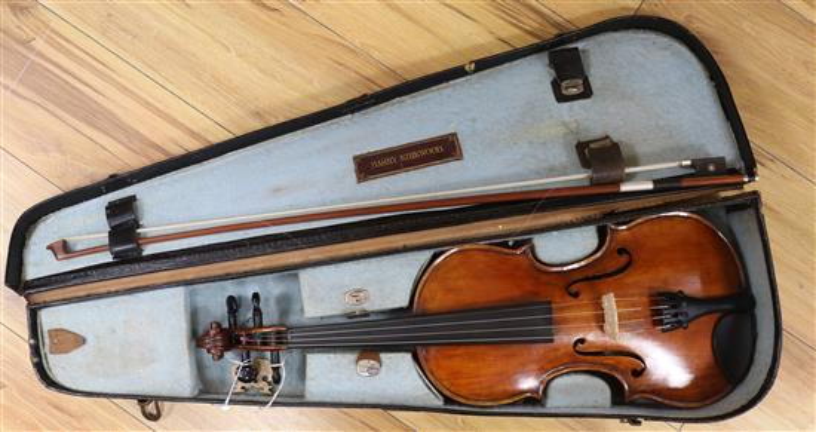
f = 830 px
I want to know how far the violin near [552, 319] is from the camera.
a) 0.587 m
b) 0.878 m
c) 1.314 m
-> b) 0.878 m
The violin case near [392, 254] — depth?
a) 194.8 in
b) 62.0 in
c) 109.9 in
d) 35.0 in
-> d) 35.0 in
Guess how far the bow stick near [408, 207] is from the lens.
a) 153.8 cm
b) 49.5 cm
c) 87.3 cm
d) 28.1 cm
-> c) 87.3 cm
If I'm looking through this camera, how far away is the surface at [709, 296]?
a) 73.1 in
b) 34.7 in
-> b) 34.7 in
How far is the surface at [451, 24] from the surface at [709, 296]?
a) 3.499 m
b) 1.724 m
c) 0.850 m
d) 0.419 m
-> d) 0.419 m
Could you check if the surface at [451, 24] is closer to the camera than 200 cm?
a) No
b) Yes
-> b) Yes
